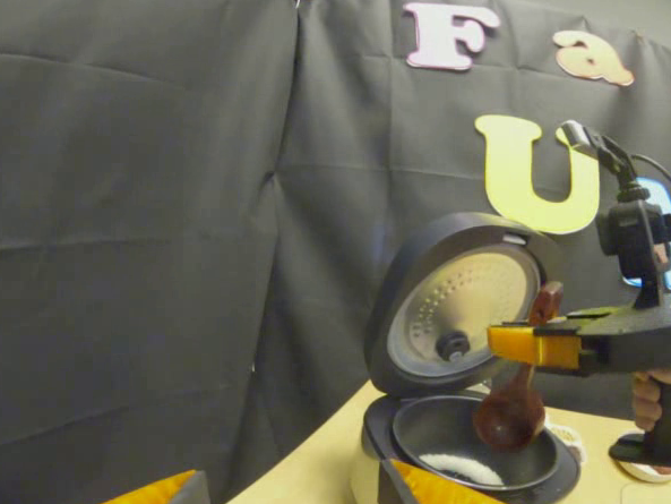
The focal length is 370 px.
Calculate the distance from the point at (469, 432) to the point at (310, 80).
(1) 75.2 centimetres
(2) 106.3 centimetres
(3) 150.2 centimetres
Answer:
(2) 106.3 centimetres
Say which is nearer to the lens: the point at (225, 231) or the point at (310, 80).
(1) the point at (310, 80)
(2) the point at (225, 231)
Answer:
(2) the point at (225, 231)
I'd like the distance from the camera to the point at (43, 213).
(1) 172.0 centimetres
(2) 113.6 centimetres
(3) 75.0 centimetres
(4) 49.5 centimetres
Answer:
(4) 49.5 centimetres
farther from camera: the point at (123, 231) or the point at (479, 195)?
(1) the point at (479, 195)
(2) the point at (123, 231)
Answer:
(1) the point at (479, 195)
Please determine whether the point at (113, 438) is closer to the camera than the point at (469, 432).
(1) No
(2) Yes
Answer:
(1) No
